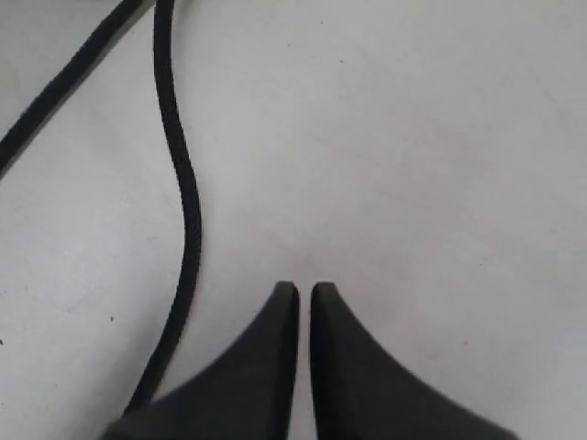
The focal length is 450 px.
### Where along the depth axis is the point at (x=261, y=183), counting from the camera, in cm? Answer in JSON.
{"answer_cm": 19.1}

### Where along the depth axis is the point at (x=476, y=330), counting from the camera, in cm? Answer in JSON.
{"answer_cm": 20.0}

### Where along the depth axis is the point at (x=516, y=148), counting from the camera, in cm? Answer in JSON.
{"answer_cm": 22.1}

